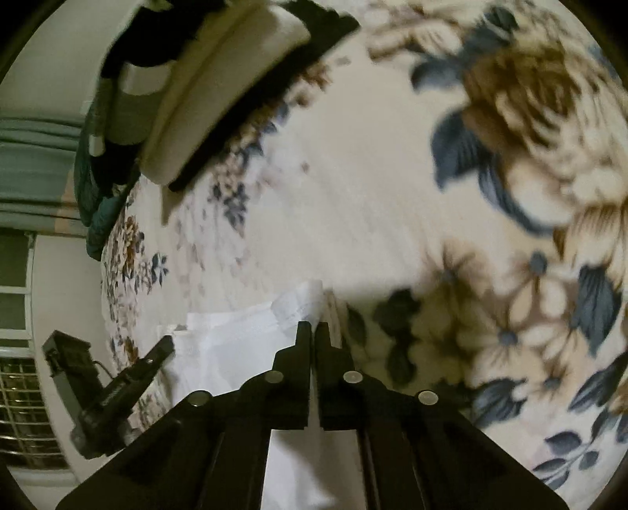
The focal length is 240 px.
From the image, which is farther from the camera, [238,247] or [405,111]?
[238,247]

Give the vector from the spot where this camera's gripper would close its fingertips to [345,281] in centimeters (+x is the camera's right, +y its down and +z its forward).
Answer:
(2.0, -2.6, 2.9)

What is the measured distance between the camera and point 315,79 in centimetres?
18.0

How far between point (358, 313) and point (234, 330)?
127 millimetres

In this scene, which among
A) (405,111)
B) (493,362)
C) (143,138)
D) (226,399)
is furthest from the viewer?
(143,138)

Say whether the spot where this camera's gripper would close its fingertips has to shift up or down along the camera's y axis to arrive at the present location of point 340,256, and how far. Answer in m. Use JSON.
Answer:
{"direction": "up", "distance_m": 0.042}

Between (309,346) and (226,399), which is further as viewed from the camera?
(309,346)

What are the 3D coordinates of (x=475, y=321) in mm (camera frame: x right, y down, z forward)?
(88, 31, 108)

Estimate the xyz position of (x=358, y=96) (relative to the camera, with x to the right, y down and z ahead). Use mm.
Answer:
(36, -134, 154)

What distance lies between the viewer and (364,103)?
0.15 m

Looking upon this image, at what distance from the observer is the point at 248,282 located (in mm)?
216

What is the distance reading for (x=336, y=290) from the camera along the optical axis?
16.2 cm

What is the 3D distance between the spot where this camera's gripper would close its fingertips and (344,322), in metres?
0.03

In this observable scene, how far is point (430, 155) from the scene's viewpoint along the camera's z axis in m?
0.12

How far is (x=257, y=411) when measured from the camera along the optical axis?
61 mm

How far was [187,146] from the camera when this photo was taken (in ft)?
0.83

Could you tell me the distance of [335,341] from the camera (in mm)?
155

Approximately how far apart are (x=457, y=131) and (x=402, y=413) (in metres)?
0.15

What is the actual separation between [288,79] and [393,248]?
21.4 cm

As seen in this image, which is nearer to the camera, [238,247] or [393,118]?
[393,118]

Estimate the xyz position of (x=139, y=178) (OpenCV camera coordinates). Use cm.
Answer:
(-48.7, -24.4, 51.3)

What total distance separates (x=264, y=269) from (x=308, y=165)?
3.73 inches

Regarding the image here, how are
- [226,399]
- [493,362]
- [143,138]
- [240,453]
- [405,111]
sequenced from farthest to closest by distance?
[143,138] → [405,111] → [493,362] → [226,399] → [240,453]

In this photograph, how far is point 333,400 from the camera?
0.07 metres

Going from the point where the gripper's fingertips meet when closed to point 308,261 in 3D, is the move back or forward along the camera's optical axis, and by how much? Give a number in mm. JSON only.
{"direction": "forward", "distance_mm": 48}

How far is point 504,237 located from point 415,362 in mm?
89

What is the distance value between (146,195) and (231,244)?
0.40 metres
